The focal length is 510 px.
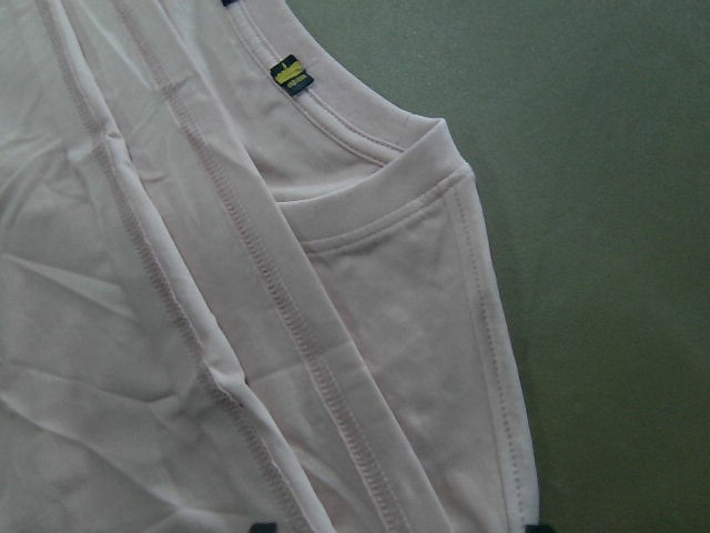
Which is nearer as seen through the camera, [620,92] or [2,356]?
[620,92]

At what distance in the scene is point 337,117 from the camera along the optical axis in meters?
0.201

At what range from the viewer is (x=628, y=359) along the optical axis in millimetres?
164

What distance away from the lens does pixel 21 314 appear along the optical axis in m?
0.217

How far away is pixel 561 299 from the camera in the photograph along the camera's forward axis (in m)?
0.172

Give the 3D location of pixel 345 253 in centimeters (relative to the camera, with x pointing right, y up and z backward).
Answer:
(-0.4, 0.4, -19.0)

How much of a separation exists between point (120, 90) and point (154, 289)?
0.091m

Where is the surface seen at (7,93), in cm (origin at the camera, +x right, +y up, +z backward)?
(-16.4, 8.0, -24.0)

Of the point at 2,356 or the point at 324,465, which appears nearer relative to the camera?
the point at 324,465

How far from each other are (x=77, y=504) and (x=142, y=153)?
14.1cm

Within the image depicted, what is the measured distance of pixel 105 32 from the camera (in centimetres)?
23.2

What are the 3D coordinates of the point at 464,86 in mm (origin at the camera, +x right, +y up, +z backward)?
(40, 67, -192)

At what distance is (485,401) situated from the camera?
0.562 feet

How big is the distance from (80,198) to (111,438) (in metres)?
0.100

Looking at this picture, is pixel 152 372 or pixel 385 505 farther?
pixel 152 372

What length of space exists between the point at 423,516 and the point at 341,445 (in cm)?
3.5

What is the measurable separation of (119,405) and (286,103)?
136 millimetres

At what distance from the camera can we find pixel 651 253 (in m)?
0.168

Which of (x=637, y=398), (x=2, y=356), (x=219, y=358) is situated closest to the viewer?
(x=637, y=398)

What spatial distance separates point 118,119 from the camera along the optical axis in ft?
0.725

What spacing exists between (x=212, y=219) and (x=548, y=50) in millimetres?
142

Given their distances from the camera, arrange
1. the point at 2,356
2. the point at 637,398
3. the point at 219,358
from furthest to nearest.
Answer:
1. the point at 2,356
2. the point at 219,358
3. the point at 637,398

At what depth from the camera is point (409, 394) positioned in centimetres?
17.7
